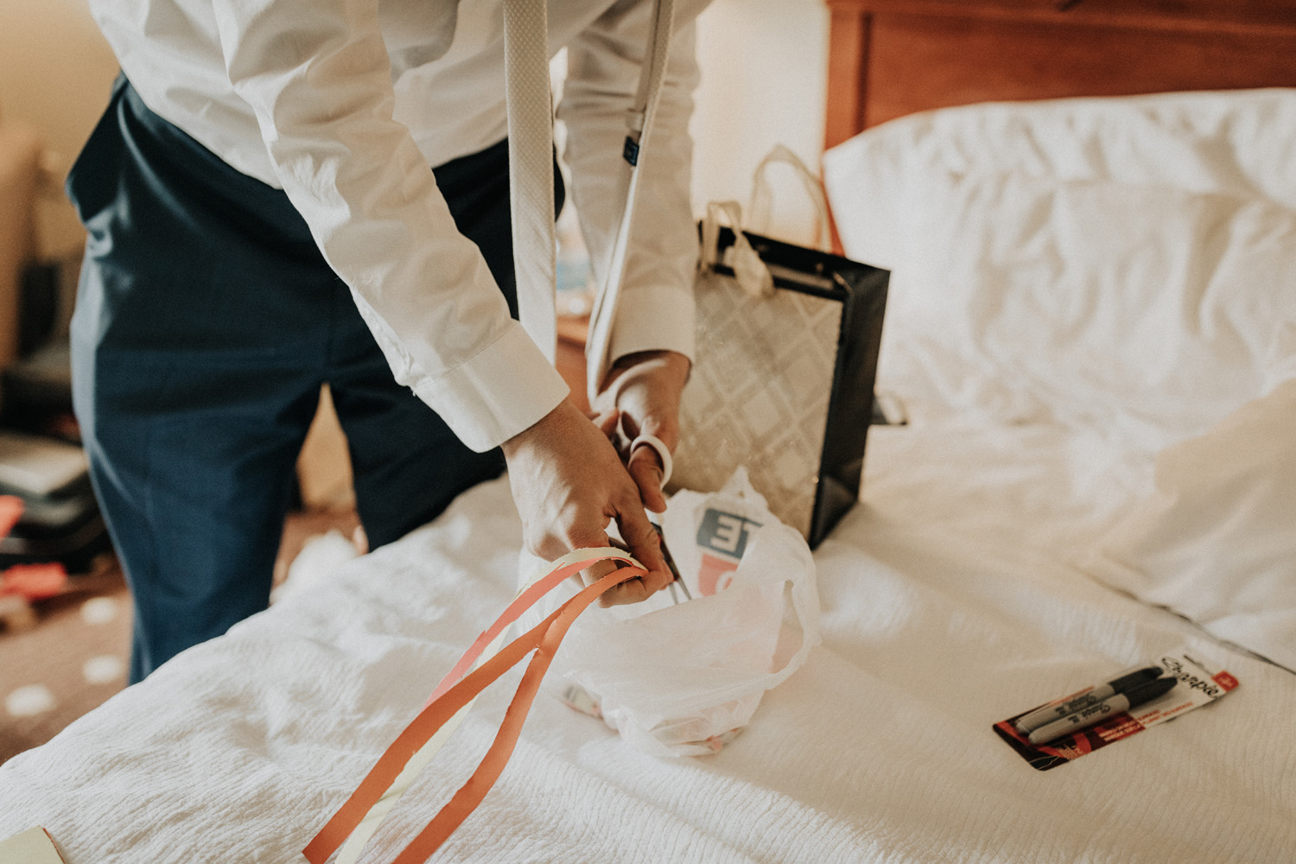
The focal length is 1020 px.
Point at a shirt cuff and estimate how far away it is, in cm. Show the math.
Pixel: (495, 391)
Endpoints: (437, 412), (556, 370)
Apparent span = √((556 − 437)² + (412 − 370)²) = 126 px
True span ≈ 10.0 cm
Depth = focal length × true span / apparent span = 1020 × 10.0 / 126 = 81.0 cm
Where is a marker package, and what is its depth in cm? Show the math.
Pixel: (1124, 721)
Endpoints: (1018, 752), (1228, 672)
Apparent span = √((1228 − 1018)² + (752 − 672)²) = 225 px
True span ≈ 19.9 cm
Depth = focal length × true span / apparent span = 1020 × 19.9 / 225 = 90.2 cm
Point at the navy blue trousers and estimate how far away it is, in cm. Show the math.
Pixel: (238, 370)
Endpoints: (223, 162), (249, 613)
Apparent span = √((249 − 223)² + (613 − 162)²) = 452 px
True span ≈ 48.1 cm
Depth = focal length × true span / apparent span = 1020 × 48.1 / 452 = 108.5 cm
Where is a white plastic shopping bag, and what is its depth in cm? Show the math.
Pixel: (704, 632)
Endpoints: (616, 728), (787, 526)
Apparent span = √((787 − 616)² + (728 − 526)²) = 265 px
True span ≈ 22.5 cm
Depth = focal length × true span / apparent span = 1020 × 22.5 / 265 = 86.6 cm
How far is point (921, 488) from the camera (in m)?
1.259
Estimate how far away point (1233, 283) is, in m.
1.216
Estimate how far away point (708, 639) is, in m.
0.863
